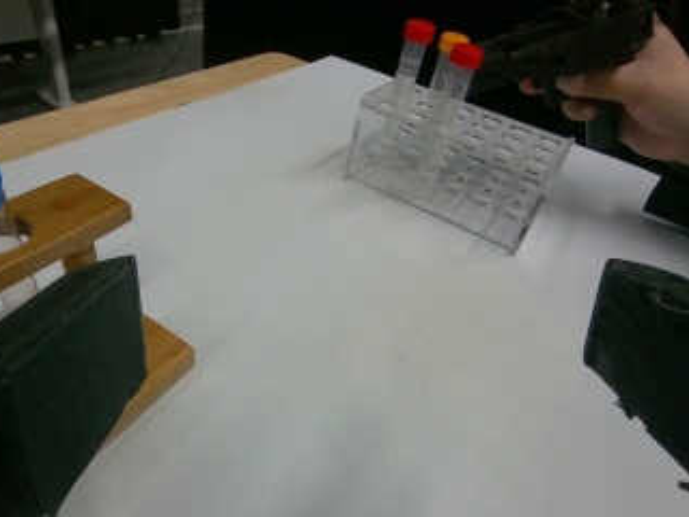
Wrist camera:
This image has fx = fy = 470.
[request] Could you estimate how much farther point (321,369) is from the camera than point (657,311) (m)? Format: JSON
[reply] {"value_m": 0.173}
[request] Could you estimate how much farther point (511,78) is from the camera than point (517,326) (m)? Format: JSON
[reply] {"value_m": 0.048}
[request] Could you estimate how much farther point (593,24) is from the camera than point (524,438) (m)? Format: JSON
[reply] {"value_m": 0.093}
[request] Depth to point (100,151), please. Answer in m. Format: JSON
[reply] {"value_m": 0.367}
